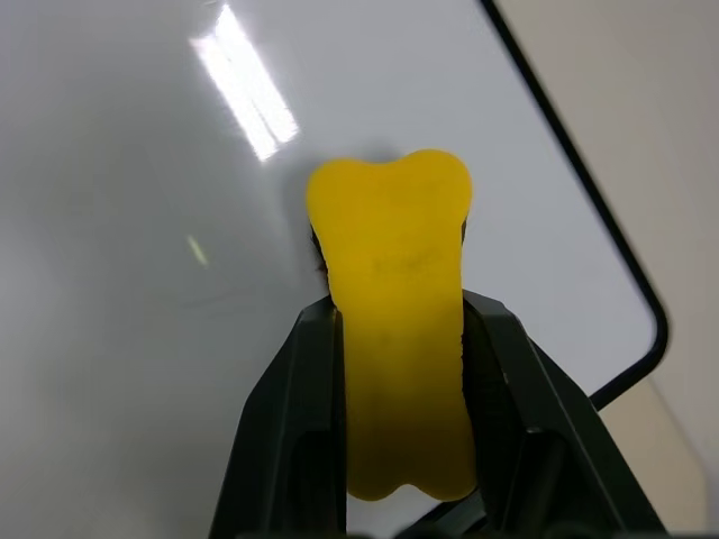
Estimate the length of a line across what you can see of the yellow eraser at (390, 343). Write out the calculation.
Actual span ≈ 6.7 cm
Edge pixels: (388, 163), (392, 491)
Span in the image = √((392 - 388)² + (491 - 163)²) = 328 px
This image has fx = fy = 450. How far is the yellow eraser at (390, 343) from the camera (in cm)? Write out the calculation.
Distance from the camera = focal length × actual span / span in the image = 450 × 6.7 / 328 = 9.2 cm
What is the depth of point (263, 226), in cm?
11.1
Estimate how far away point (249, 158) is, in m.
0.111
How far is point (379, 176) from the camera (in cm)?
9.3
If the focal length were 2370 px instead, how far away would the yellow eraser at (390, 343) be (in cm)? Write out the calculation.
Distance from the camera = focal length × actual span / span in the image = 2370 × 6.7 / 328 = 48.4 cm
